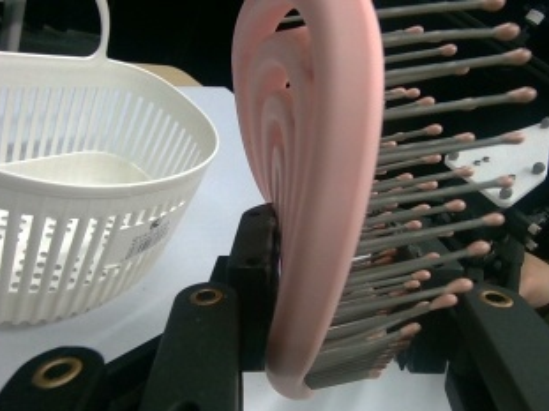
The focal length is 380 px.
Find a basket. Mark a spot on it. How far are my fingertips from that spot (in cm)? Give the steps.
Where the fingertips would meet: pixel (325, 237), depth: about 11.4 cm
Basket: pixel (67, 145), depth: about 26.4 cm
Ahead = object depth - fingertip depth = 26.4 - 11.4 = 15.0 cm
Right of the fingertips: about -16.6 cm
Down from the fingertips: about -5.4 cm
Total distance = sqrt(ahead^2 + right^2 + down^2) = sqrt(15.0^2 + (-16.6)^2 + (-5.4)^2) = 23.0 cm
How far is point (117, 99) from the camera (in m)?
0.268
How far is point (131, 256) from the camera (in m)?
0.206
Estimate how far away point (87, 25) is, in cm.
209.1
